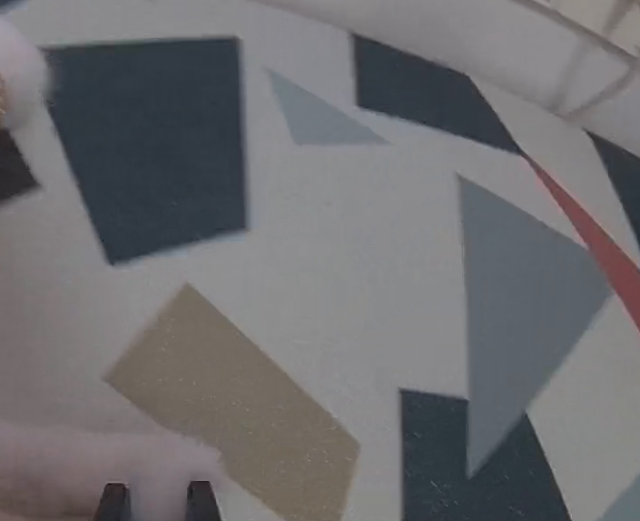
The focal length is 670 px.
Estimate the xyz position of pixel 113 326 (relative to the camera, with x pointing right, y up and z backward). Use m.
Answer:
(-0.068, -0.022, -0.216)

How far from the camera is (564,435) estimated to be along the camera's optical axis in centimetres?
26.9

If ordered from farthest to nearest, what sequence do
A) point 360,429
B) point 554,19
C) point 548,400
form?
point 554,19
point 548,400
point 360,429

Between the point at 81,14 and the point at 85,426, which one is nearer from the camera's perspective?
the point at 85,426

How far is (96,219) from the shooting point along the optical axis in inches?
9.44

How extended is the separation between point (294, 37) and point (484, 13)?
4.88 inches

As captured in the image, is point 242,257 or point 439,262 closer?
point 242,257

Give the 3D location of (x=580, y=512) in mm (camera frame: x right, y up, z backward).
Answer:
(111, -96, -249)

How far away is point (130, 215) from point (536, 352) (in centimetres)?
18.3

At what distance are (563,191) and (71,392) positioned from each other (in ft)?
0.994

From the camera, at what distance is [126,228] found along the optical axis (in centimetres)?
24.3

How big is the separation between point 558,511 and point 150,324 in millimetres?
173

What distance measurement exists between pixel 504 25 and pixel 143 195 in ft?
0.881

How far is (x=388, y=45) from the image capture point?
15.90 inches

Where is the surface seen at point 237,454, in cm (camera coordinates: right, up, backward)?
(-2.5, -6.0, -20.5)

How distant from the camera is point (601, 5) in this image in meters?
0.389

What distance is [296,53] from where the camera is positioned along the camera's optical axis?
14.11 inches

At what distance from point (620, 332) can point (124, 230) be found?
0.249 m

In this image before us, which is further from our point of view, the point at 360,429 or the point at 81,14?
the point at 81,14

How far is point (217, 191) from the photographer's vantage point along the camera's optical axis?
0.892 ft

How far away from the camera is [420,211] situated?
31.5cm

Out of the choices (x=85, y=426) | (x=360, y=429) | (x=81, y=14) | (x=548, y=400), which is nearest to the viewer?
(x=85, y=426)

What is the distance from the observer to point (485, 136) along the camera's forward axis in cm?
38.2
